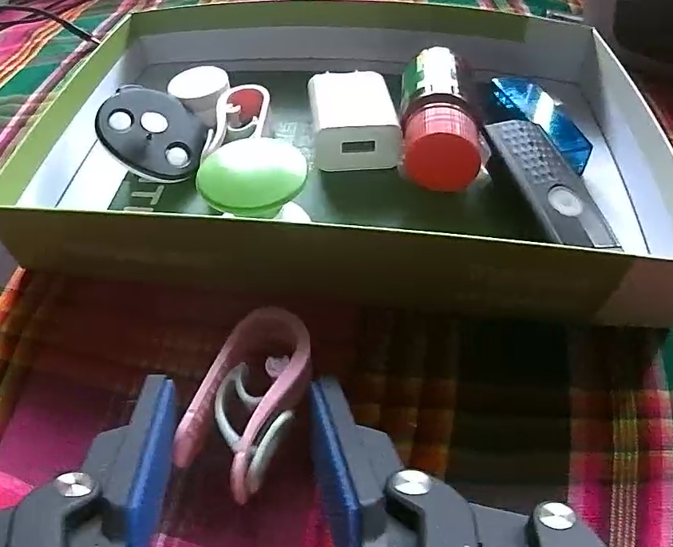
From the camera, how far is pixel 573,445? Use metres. Roughly 0.122m.
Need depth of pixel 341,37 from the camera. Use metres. Roughly 0.221m.
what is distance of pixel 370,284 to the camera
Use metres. Roughly 0.139m.
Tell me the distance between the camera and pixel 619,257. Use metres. Roughly 0.118m.
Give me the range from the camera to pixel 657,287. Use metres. Roughly 0.126m.
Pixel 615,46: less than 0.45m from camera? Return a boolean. True
